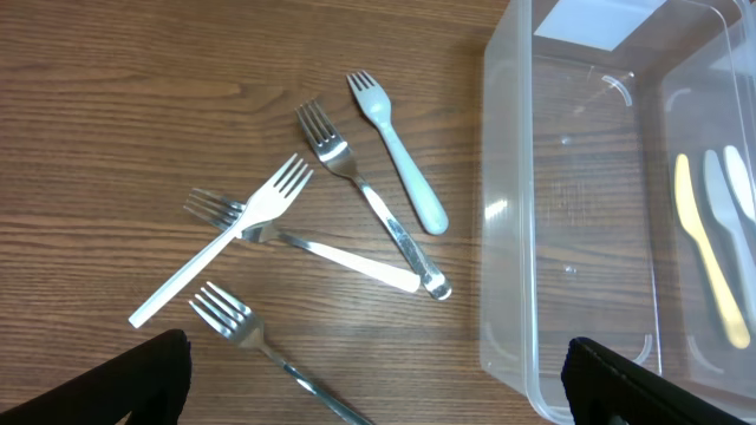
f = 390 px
If the translucent white plastic utensil at pixel x=717, y=193 were pushed to the right in the image, would it end up nearer the photo's centre?
(a) no
(b) yes
Answer:
(a)
If this photo were turned upside down, which would then appear higher in it: the translucent white plastic utensil at pixel x=717, y=193 or the white plastic fork at pixel x=371, y=96?
(a) the translucent white plastic utensil
(b) the white plastic fork
Answer:
(a)
Which side of the translucent white plastic utensil at pixel x=717, y=193, left or right from the camera's view, is nearer to the white plastic fork at pixel x=371, y=96 for a hand to reach in?
(a) right
(b) left
Answer:
(b)
To get closer to the metal fork at pixel x=328, y=145, which way should the gripper slide sideways in the camera's view, right or left?
(a) right
(b) left
Answer:
(b)
